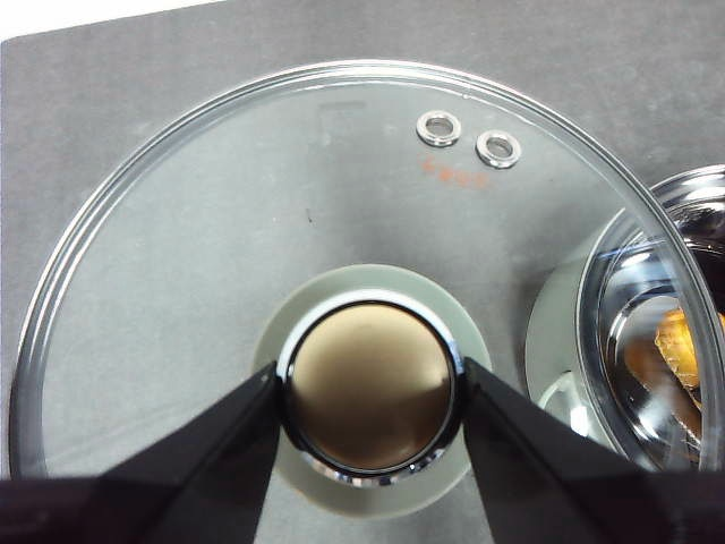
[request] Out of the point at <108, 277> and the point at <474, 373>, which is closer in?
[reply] The point at <474, 373>
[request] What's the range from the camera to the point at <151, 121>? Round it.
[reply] Approximately 22 inches
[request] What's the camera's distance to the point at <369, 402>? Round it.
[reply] Approximately 4 inches
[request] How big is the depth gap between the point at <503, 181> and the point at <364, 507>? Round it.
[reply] Approximately 15 inches
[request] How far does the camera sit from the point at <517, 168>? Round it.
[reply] Approximately 20 inches
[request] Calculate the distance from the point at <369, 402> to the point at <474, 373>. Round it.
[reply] Approximately 1 inch
